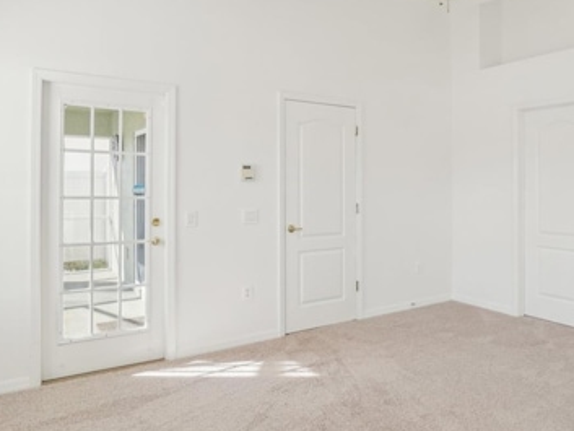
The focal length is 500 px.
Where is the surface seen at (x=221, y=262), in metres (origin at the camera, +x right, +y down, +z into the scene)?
(-0.49, 0.37, 4.14)

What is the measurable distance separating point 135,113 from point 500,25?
3739 mm

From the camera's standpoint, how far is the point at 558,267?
4.35 m

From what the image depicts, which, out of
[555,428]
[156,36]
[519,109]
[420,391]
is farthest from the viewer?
[519,109]

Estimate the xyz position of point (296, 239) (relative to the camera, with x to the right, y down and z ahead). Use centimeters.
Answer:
(11, 21, 451)

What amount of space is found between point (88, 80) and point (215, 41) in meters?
0.98

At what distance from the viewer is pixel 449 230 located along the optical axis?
5368mm

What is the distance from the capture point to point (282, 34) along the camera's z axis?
4286mm

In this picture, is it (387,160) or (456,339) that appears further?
(387,160)

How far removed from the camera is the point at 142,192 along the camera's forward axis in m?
3.90

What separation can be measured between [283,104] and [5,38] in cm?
196

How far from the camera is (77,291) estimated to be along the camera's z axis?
3.74m

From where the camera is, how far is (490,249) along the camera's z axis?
194 inches

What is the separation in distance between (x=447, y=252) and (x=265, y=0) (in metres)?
3.20

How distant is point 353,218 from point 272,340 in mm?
1351

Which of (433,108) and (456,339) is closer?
(456,339)

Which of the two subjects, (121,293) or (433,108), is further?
(433,108)

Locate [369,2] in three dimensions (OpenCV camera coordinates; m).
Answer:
(0.82, -2.08, 4.70)

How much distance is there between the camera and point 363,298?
4.85 metres

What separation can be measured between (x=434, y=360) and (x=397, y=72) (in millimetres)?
2865

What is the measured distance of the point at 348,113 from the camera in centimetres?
469

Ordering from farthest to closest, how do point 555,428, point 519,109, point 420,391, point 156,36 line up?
1. point 519,109
2. point 156,36
3. point 420,391
4. point 555,428

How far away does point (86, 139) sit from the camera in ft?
12.2
